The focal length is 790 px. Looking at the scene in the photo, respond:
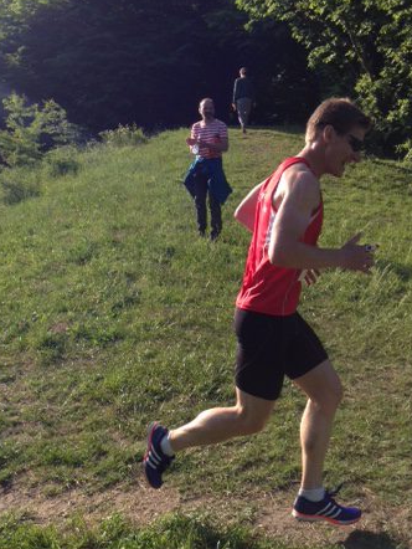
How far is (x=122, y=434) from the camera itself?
512 centimetres

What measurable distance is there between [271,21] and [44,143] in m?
8.11

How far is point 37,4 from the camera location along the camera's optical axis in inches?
1197

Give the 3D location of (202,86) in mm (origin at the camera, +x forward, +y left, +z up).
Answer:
(31042, 123, 7450)

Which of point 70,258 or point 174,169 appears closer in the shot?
point 70,258

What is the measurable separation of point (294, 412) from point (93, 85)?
26662 mm

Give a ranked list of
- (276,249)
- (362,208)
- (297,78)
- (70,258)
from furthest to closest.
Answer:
1. (297,78)
2. (362,208)
3. (70,258)
4. (276,249)

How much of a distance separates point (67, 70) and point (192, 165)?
2195 centimetres

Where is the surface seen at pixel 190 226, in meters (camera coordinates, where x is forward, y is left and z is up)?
(10.14, 0.20, 0.62)

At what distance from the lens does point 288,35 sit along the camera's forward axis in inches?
983

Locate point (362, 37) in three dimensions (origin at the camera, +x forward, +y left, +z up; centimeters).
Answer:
(1659, -333, 501)

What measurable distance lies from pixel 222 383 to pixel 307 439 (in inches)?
80.1

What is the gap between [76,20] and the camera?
3060 centimetres

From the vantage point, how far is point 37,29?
100 feet

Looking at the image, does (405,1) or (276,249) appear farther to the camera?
(405,1)

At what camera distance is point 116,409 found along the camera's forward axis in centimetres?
547

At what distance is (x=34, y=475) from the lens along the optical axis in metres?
4.73

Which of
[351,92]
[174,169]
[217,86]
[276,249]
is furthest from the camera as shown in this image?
[217,86]

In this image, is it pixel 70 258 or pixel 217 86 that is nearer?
pixel 70 258

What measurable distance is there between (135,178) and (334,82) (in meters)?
7.56

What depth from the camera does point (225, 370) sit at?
231 inches

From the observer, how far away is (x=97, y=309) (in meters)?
7.49

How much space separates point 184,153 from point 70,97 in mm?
15001
